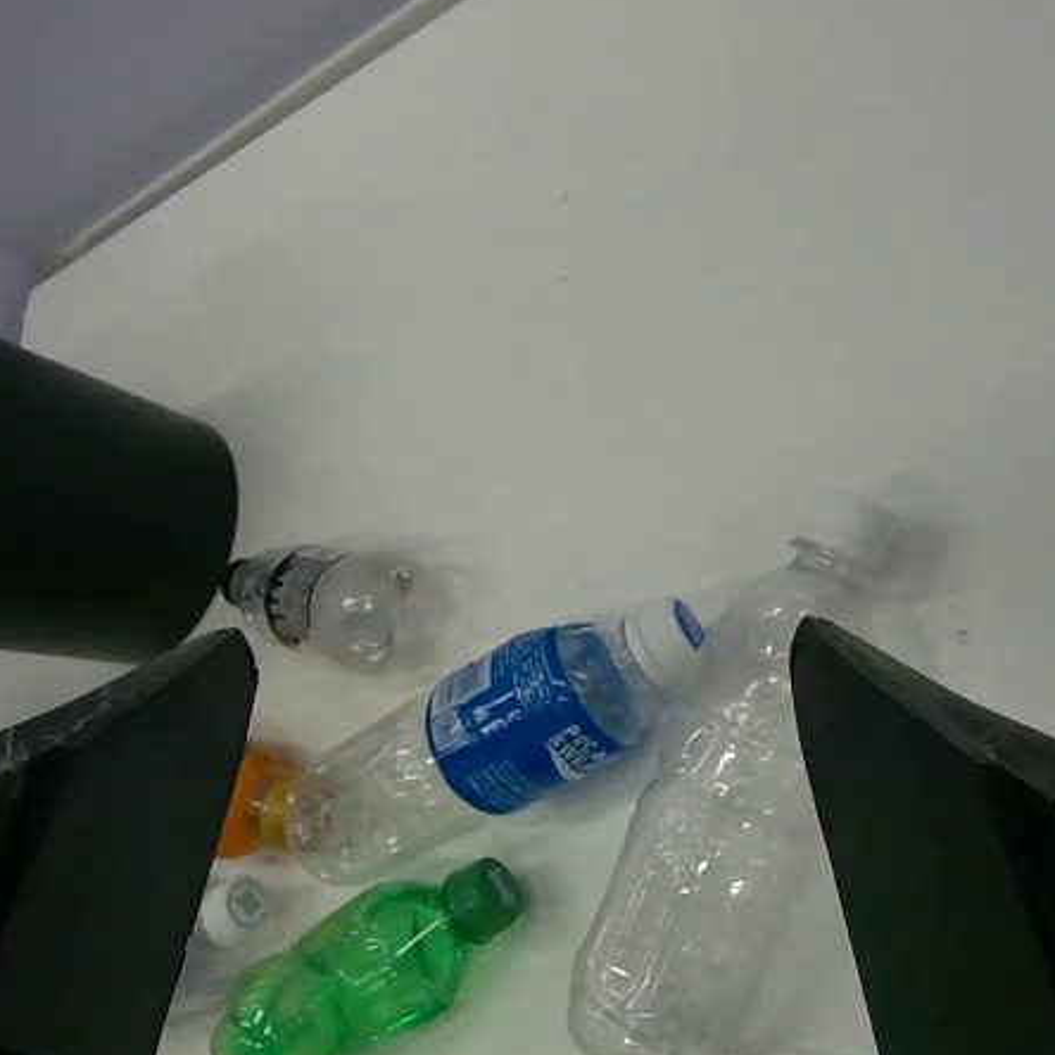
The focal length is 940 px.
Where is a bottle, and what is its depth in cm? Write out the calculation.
Location: (376, 970)
Opposite edges: (330, 917), (405, 1029)
Size in the image = √((405 − 330)² + (1029 − 917)²) = 135 px
Physical size ≈ 5.8 cm
Distance from the camera = focal length × physical size ÷ size in the image = 940 × 5.8 ÷ 135 = 40.4 cm
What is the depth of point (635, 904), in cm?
33.9
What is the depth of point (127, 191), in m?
0.87
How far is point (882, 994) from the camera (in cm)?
10.8
